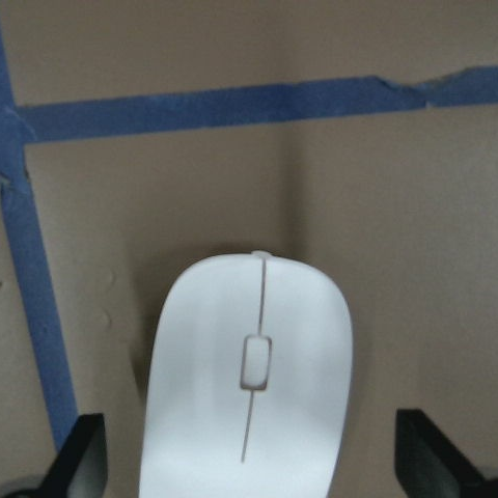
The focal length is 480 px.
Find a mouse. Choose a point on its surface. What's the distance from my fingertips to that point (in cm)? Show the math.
Where the fingertips would meet: at (248, 426), depth: about 16.0 cm
Mouse: at (252, 365), depth: about 13.5 cm
Ahead = object depth - fingertip depth = 13.5 - 16.0 = -2.5 cm
Right of the fingertips: about 0.0 cm
Down from the fingertips: about -2.6 cm
Distance = sqrt(ahead^2 + right^2 + down^2) = sqrt((-2.5)^2 + 0.0^2 + (-2.6)^2) = 3.6 cm
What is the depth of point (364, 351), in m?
0.155
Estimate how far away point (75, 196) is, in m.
0.136
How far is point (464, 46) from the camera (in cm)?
12.6
